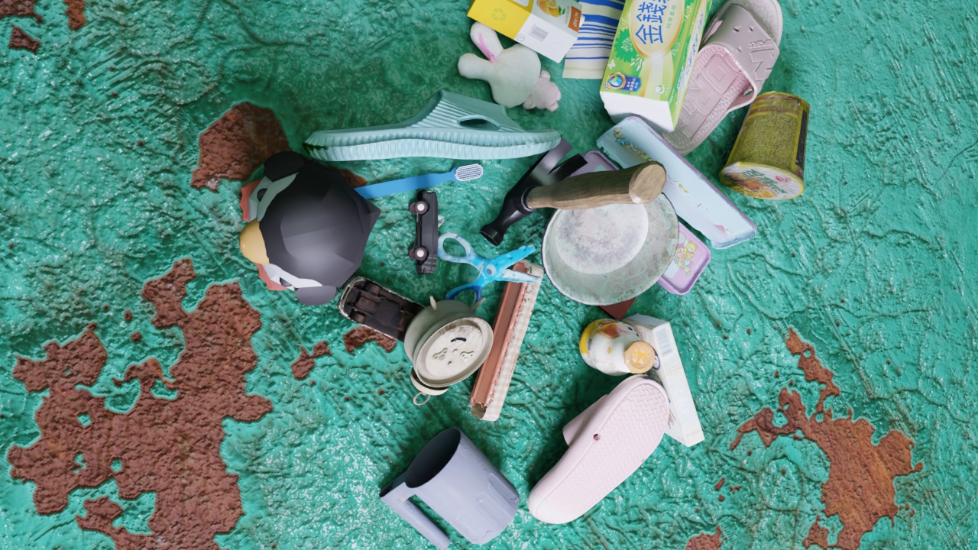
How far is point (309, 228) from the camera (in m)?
0.60
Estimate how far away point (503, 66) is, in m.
0.77
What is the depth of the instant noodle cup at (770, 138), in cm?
85.5
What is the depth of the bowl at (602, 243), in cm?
79.2
